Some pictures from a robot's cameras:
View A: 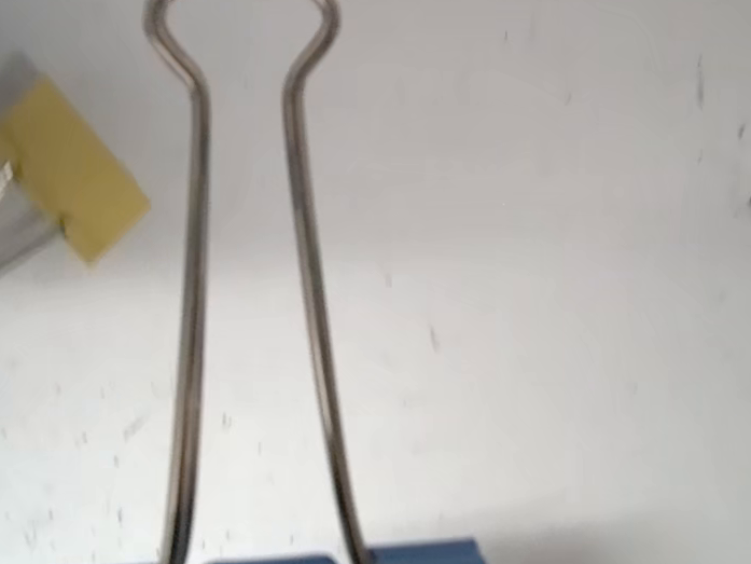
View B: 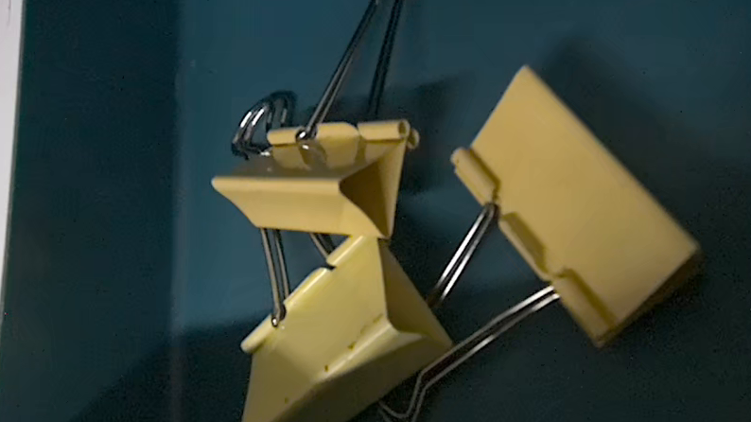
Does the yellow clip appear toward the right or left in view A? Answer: left
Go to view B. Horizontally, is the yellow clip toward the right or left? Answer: right
